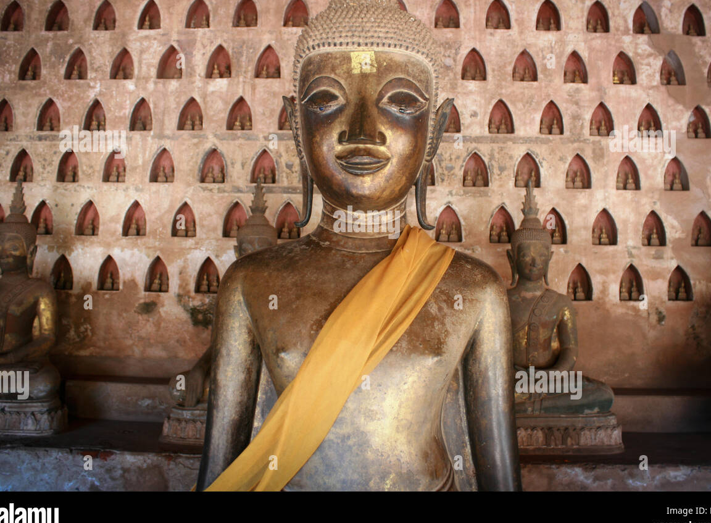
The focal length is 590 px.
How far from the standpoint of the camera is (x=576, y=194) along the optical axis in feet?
21.6

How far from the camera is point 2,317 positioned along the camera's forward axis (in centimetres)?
570

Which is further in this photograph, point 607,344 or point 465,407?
point 607,344

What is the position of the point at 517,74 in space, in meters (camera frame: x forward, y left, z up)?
(6.82, -1.90, 2.19)

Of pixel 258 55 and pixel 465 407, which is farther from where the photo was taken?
pixel 258 55

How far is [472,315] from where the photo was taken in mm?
2016

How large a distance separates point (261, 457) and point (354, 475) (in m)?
0.30

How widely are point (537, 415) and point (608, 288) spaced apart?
7.34 ft

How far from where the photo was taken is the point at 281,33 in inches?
268

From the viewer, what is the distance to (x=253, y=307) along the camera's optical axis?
80.5 inches

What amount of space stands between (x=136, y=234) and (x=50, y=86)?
207 cm

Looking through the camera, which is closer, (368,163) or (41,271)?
(368,163)

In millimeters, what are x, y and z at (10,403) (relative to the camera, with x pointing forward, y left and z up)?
(5222, 3015, -1241)

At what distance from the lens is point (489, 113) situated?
671 centimetres

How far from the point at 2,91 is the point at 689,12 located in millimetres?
8137

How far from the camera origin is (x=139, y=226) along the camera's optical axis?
6.91 m

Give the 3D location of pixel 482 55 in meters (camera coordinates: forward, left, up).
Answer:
(6.76, -1.48, 2.40)

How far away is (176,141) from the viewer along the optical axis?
6.81 meters

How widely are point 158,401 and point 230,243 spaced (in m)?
1.86

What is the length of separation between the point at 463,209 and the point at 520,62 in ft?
6.25

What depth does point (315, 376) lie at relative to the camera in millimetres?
1830
